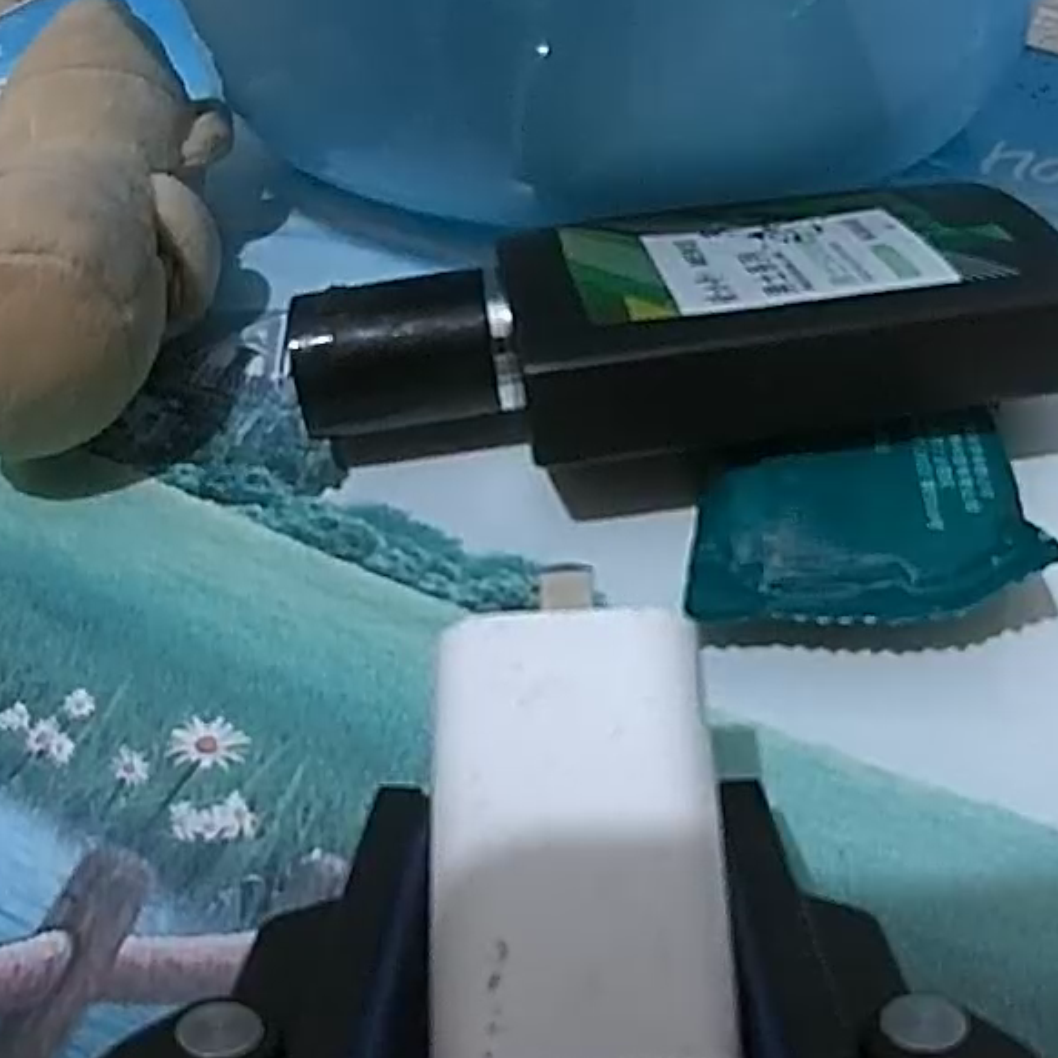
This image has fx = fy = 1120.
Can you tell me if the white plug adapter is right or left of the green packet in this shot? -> left
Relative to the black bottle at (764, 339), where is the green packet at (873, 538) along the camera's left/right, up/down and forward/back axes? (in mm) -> right: 15, down: 27, forward: 3
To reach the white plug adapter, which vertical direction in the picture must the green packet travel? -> down
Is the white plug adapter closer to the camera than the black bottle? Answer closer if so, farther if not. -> closer
